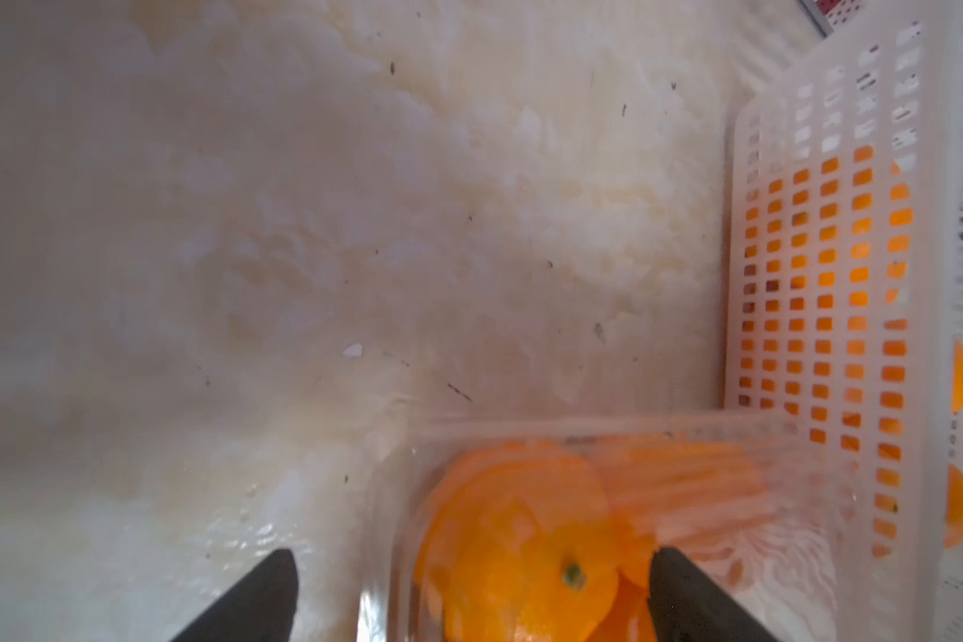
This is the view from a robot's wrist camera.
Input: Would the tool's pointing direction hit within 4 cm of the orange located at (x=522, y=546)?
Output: yes
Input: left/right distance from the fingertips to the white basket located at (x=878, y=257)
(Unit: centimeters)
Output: 18.1 cm to the right
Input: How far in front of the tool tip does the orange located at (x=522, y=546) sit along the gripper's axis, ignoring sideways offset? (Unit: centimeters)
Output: ~1.9 cm
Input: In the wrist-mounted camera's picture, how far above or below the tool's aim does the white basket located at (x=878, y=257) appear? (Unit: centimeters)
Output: 4.2 cm up
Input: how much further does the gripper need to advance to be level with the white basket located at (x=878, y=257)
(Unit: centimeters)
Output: ~11.1 cm
